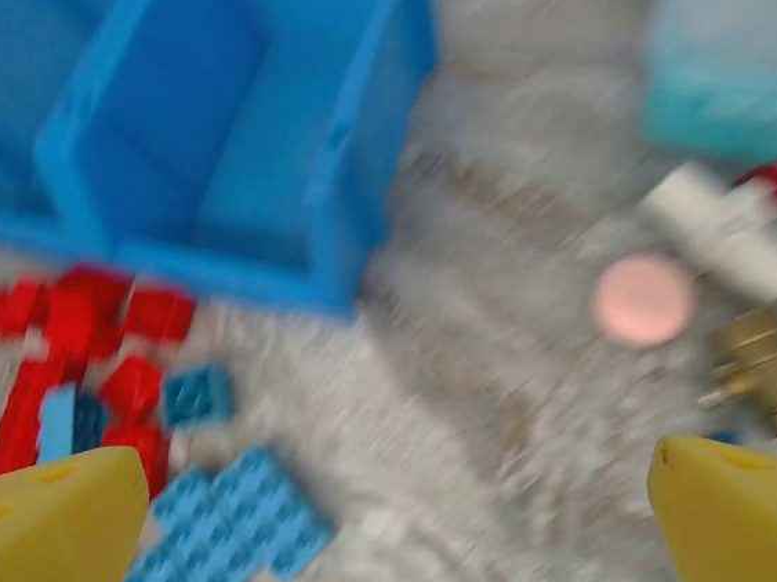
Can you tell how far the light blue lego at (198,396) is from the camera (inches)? 12.1
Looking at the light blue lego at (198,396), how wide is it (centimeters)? 3.9
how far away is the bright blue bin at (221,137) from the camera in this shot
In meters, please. 0.382
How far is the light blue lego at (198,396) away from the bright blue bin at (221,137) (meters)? 0.182
